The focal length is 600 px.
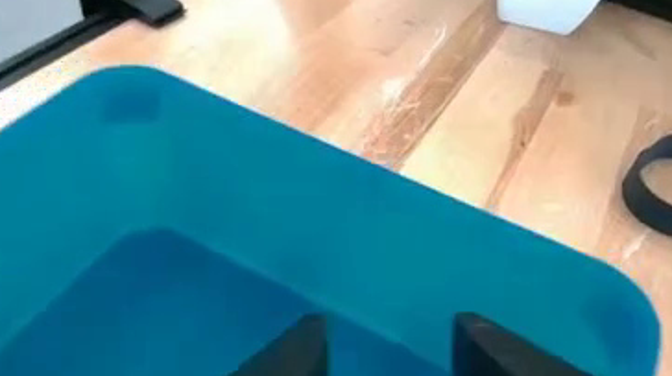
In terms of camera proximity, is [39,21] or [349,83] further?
[39,21]

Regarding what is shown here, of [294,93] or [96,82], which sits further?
[294,93]

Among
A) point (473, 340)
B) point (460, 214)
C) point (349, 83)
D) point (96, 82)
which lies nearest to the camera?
point (473, 340)

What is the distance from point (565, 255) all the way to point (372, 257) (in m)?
0.06

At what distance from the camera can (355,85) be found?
32.8 cm

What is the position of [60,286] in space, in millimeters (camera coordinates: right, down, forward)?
(-96, 35, 206)

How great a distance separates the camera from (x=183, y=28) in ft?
1.14

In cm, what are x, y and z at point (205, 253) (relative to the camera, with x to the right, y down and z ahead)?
(-5.0, 2.5, 22.9)

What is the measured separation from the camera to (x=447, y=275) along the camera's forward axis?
18.7cm

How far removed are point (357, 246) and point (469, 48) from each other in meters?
0.22

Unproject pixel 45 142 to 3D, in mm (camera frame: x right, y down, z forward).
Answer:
(-89, -14, 184)

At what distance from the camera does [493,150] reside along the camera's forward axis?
0.30 m

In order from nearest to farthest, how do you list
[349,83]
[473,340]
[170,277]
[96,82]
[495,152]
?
[473,340], [96,82], [170,277], [495,152], [349,83]

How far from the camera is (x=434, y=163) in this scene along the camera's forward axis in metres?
0.29

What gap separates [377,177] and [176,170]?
0.262 feet

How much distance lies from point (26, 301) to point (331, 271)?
102 mm

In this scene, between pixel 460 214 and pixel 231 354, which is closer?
pixel 460 214

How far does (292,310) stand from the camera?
0.707 ft

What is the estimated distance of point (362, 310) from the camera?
21.3cm

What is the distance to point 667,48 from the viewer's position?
0.41 meters

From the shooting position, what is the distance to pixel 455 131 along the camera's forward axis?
30.9 cm

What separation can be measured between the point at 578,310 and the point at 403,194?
2.33 inches

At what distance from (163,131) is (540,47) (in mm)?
267
